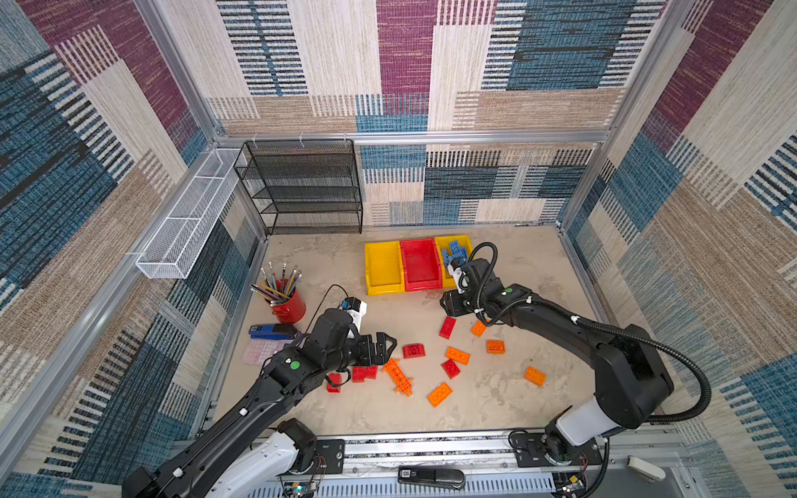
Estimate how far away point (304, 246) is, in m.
1.185
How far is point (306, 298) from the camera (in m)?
1.049
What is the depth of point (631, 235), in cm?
91.5
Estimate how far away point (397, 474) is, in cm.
71.3
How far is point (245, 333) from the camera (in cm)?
94.0
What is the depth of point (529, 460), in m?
0.738
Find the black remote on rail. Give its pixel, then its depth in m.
(451, 478), 0.669 m
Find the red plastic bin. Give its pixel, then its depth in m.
(426, 264), 1.132 m
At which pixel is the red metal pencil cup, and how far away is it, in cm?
(288, 313), 91.3 cm
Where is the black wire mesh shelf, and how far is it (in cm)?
(294, 187), 112.4 cm
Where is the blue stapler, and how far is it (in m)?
(256, 331), 0.924 m
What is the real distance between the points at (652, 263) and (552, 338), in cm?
50.2
